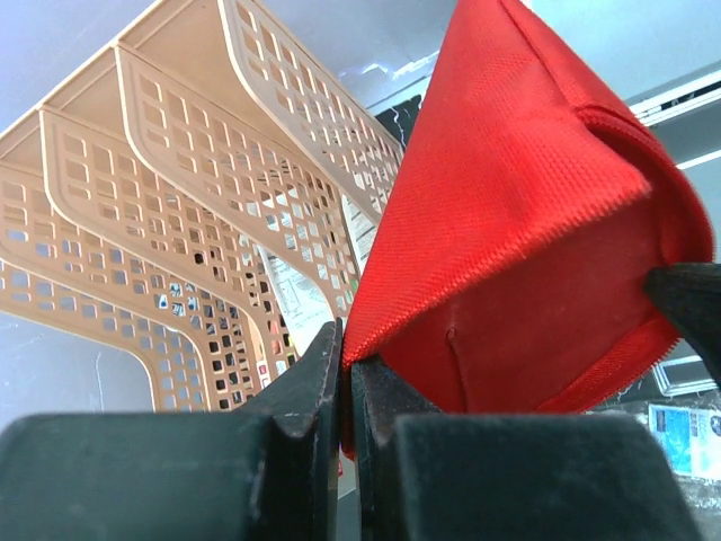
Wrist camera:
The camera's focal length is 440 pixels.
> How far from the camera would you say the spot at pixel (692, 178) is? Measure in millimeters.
344 mm
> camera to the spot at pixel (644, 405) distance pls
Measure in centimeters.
34.0 cm
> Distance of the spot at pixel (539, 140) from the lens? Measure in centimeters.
9.4 cm
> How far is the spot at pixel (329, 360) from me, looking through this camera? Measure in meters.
0.106 m
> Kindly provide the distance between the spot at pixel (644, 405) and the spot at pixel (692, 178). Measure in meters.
0.182 m
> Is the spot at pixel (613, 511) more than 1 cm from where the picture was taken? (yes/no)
yes
